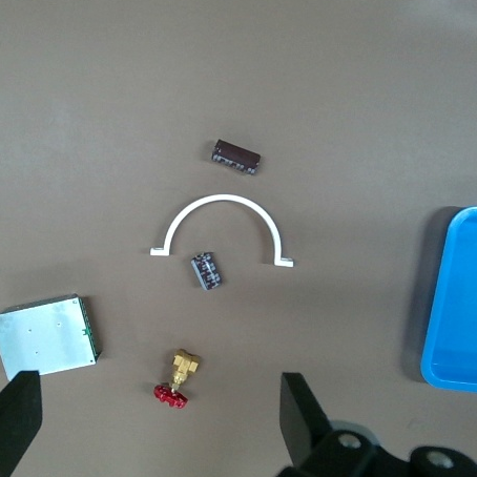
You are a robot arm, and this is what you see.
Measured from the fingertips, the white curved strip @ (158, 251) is 40.1cm away.
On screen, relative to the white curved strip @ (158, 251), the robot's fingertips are lower.
